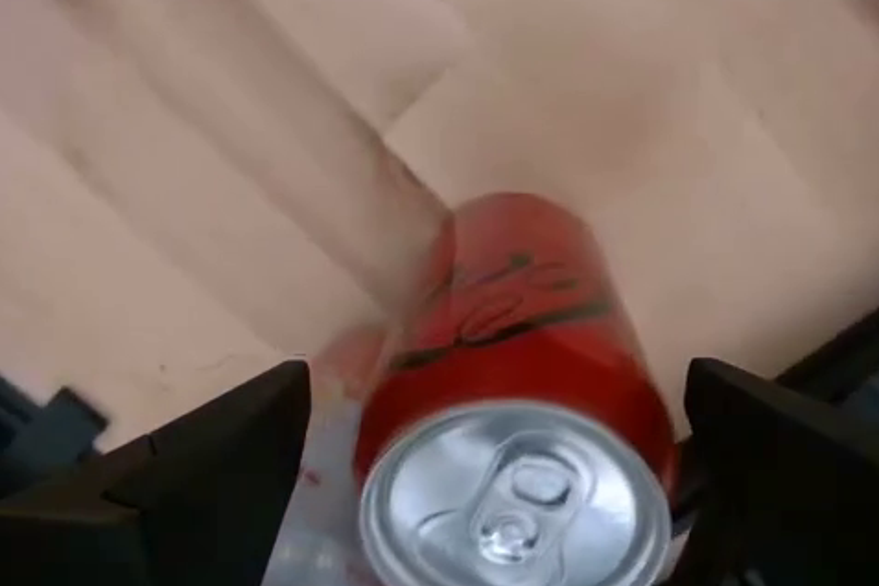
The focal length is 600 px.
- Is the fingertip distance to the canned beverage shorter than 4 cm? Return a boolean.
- true
